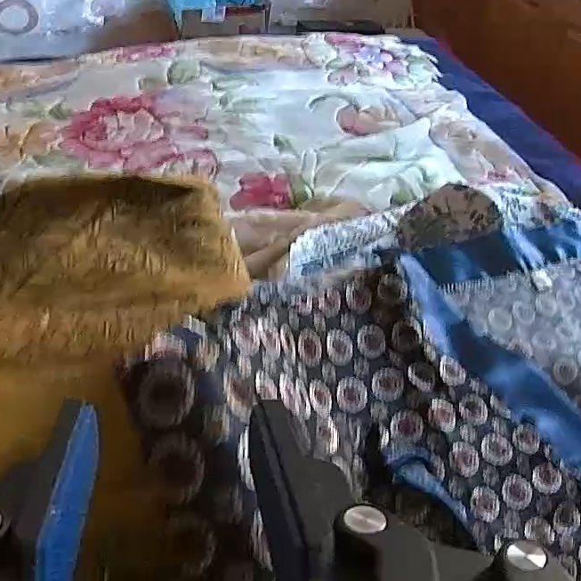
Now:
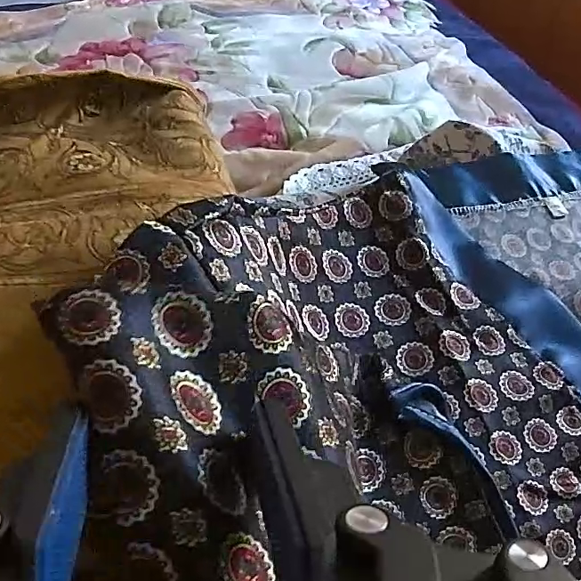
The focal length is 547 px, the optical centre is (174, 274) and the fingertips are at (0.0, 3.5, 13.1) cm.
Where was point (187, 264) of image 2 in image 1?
[218, 360]
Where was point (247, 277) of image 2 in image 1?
[265, 366]
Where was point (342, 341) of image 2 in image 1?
[343, 414]
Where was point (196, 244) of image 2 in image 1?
[225, 342]
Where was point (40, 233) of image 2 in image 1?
[85, 330]
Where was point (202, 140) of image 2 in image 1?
[222, 241]
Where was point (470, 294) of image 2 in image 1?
[457, 368]
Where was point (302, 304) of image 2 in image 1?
[309, 384]
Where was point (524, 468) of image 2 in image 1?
[501, 522]
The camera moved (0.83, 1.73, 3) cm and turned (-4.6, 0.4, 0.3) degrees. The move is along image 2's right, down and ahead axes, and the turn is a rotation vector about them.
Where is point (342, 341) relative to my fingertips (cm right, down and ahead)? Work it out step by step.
Match in image 1: (343, 414)
Lens distortion: too large to triangulate
Depth by eye ≈ 19.4 cm
Right of the camera ≈ 6.2 cm
Down from the camera ≈ 2.5 cm
From the fingertips = (right, down, depth) - fingertips = (6.2, 2.5, 19.4) - (0.0, 3.5, 13.1) = (6.2, -1.0, 6.3) cm
Is that point where the fingertips would close? no
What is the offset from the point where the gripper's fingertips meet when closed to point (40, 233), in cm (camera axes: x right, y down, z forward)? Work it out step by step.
Match in image 1: (85, 330)
Lens distortion: small
Without the rotation = (85, 330) rotated by (4.6, -0.4, -0.3) degrees = (82, 286)
Parallax in y = 286 - 233 = 53 px
Pixels from centre = 286 - 274 = 12 px
Depth = (focal length * move down - pixels from centre * move ahead) / parallax = (547 * 1.73 - 12 * 3) / 53 = (946.31 - 36) / 53 = 910.31 / 53 = 17.2 cm
Right of the camera = (x - centre x) * depth / focal length = (40 - 174) * 17.2 / 547 = -4.2 cm
Down from the camera = (y - centre y) * depth / focal length = (233 - 274) * 17.2 / 547 = -1.3 cm
From the fingertips = (right, down, depth) - fingertips = (-4.2, -1.3, 17.2) - (0.0, 3.5, 13.1) = (-4.2, -4.8, 4.1) cm
Is that point where the fingertips would close? no
